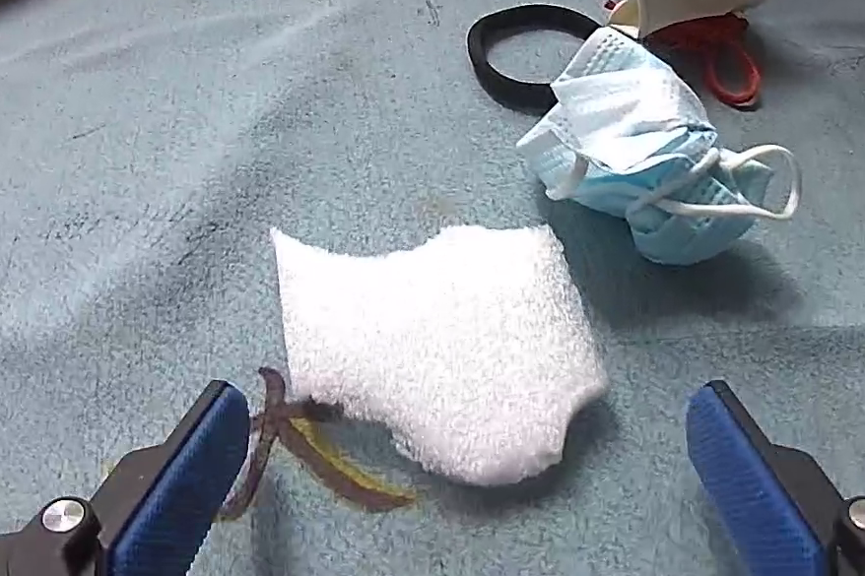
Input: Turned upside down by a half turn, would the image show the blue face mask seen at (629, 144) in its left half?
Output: yes
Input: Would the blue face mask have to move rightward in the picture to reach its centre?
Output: no
